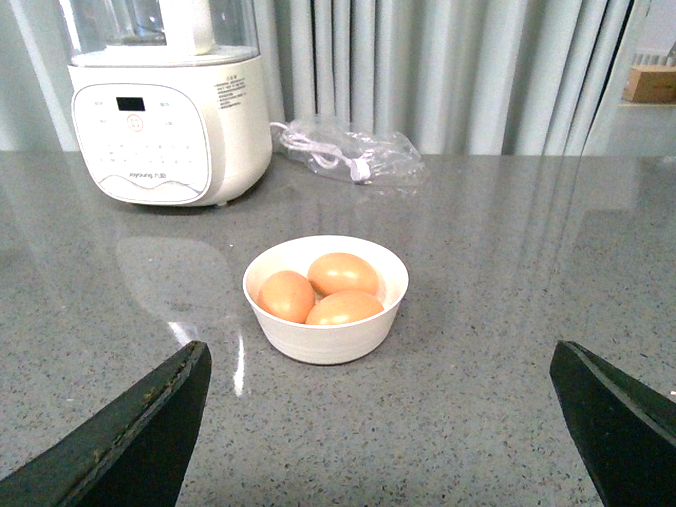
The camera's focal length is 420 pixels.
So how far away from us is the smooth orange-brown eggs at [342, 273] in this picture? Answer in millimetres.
Its depth is about 324 mm.
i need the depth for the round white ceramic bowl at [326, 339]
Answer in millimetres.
The camera is 271 mm from the round white ceramic bowl at [326, 339].
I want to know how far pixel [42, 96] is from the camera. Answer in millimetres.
It's 727 mm away.
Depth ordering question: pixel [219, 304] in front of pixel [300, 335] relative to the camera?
No
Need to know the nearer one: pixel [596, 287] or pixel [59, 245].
It's pixel [596, 287].
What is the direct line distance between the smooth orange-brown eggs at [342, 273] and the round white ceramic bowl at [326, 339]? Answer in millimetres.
Around 68 mm, point to point.
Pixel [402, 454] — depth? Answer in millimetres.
About 234 mm from the camera.
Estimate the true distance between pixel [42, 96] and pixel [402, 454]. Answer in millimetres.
Close to 838 mm.
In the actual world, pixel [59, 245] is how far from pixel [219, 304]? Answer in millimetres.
About 228 mm, straight-line.
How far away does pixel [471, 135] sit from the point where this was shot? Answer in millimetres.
Maybe 714 mm.
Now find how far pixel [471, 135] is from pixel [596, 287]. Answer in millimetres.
416 mm or so.
